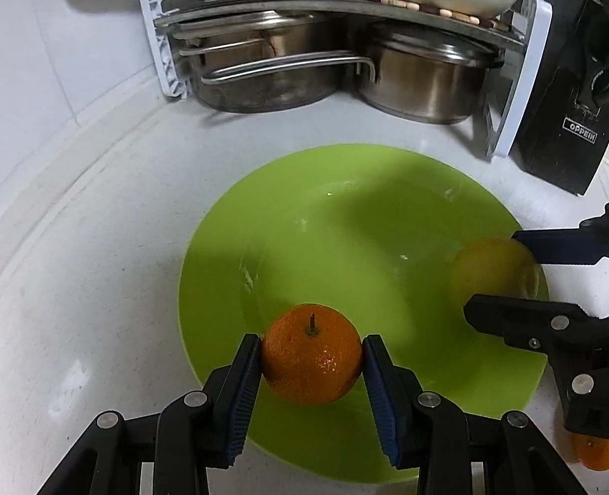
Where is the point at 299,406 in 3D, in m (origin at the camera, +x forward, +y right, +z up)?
(0.123, -0.003, -0.071)

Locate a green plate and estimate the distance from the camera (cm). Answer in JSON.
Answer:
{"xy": [350, 226], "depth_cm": 19.7}

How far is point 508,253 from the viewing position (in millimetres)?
118

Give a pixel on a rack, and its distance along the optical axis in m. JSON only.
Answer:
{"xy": [340, 5], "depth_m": 0.191}

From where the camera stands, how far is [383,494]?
10.4cm

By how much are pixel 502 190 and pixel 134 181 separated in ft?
1.098

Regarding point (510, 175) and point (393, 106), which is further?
point (393, 106)

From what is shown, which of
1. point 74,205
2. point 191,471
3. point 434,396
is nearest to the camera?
point 191,471

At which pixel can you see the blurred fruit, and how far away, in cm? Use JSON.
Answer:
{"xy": [494, 270], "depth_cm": 11.6}

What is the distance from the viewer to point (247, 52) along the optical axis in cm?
24.2

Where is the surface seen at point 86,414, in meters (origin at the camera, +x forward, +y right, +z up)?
(0.127, -0.133, -0.097)

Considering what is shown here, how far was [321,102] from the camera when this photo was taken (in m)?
0.322

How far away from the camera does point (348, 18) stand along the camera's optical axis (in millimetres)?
270

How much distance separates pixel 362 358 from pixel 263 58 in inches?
10.61

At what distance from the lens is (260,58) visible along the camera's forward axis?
24.8 centimetres

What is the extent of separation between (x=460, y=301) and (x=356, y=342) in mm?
57

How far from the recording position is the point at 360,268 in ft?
0.581

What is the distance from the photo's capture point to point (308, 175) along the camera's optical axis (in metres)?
0.216

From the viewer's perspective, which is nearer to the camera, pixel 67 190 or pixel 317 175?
pixel 317 175

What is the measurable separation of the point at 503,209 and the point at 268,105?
248 millimetres

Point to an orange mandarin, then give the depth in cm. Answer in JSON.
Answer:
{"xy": [311, 353], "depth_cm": 10.1}

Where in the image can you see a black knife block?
[569, 92]
